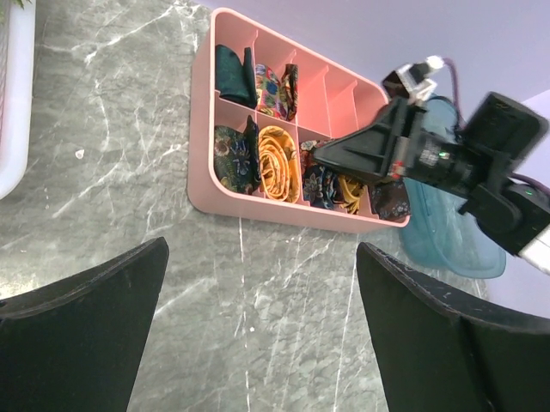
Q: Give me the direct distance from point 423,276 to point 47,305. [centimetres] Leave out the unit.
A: 10.0
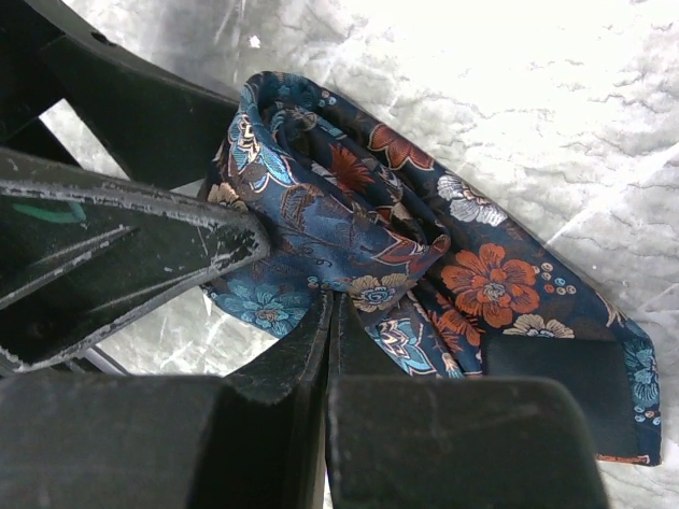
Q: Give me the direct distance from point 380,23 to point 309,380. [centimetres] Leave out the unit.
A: 12.8
